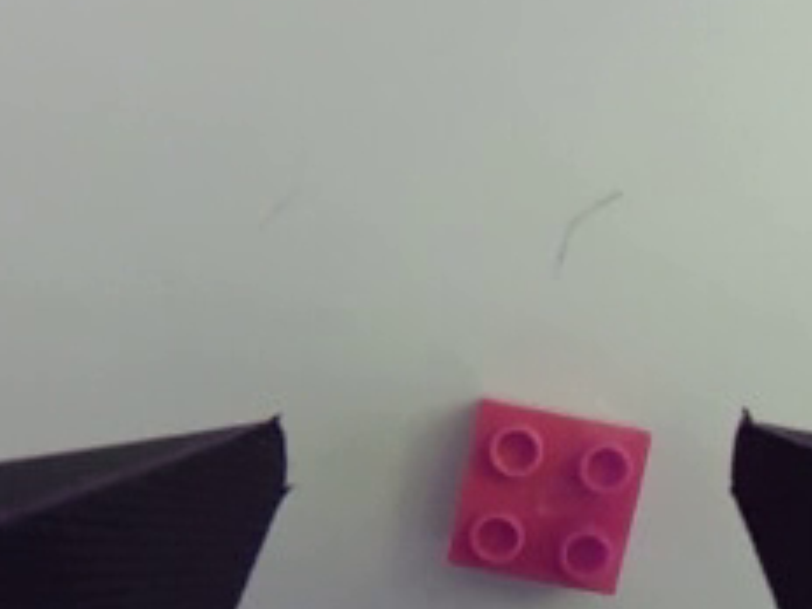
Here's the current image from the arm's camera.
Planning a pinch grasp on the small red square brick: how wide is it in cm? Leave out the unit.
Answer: 3
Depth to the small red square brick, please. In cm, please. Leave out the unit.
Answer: 14
